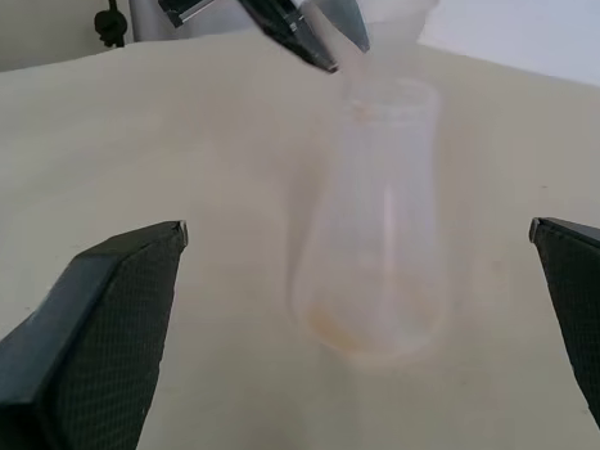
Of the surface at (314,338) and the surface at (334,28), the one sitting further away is the surface at (314,338).
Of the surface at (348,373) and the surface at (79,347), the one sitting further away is the surface at (348,373).
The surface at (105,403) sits 2.7 inches from the camera.
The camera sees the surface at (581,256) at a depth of 3.2 inches.
